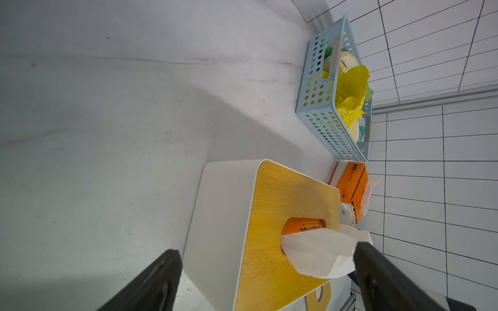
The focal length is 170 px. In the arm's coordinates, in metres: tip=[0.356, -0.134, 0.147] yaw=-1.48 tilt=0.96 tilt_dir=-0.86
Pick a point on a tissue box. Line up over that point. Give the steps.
Tissue box: at (253, 193)
Where the gripper would land: (162, 212)
Gap right in the image ≈ 0.036 m
Gap up in the image ≈ 0.023 m
Image right, in the arm's axes = (cos(yaw), sin(yaw)) = (cos(-1.48), sin(-1.48)) = (0.091, -0.996)
Image up, in the arm's axes = (-sin(yaw), cos(yaw)) = (0.996, 0.091)
Move = gap right × image right + gap up × image up = 0.036 × (0.091, -0.996) + 0.023 × (0.996, 0.091) = (0.026, -0.034) m
Target = tip + move = (0.356, -0.134) + (0.026, -0.034) = (0.382, -0.168) m
Distance to move = √(0.026² + (-0.034)²) = 0.043 m
Lined up to begin with (within 0.02 m)? 0.043 ≥ 0.02, so no
